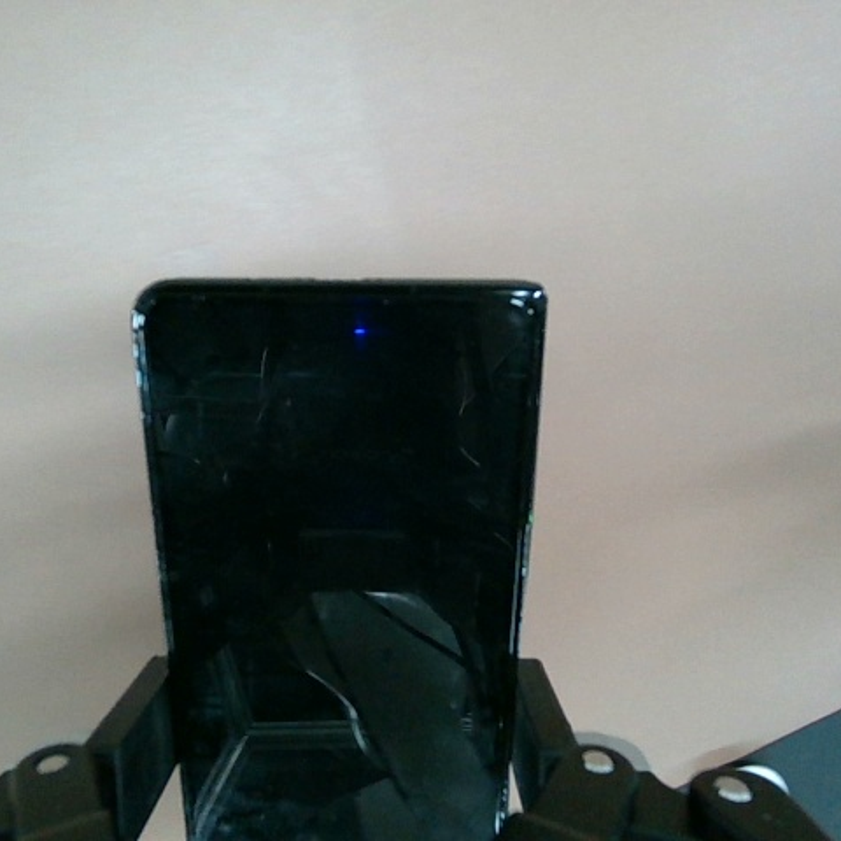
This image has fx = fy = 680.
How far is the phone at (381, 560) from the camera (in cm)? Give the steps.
Physical size ≈ 6.8 cm
Endpoints: (160, 560), (526, 560)
Apparent size = 526 - 160 = 366 px
Depth = focal length × physical size / apparent size = 680 × 6.8 / 366 = 12.6 cm
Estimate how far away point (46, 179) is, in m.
0.275
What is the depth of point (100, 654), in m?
0.343
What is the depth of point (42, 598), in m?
0.328
